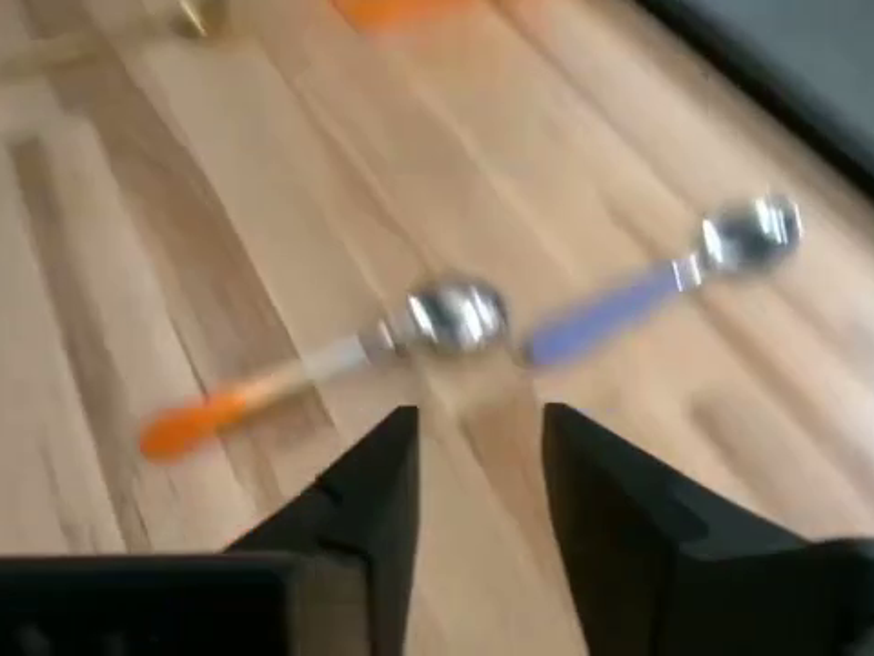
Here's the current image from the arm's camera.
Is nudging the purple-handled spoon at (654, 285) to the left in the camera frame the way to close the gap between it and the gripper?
Yes
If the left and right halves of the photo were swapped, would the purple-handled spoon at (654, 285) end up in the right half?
No
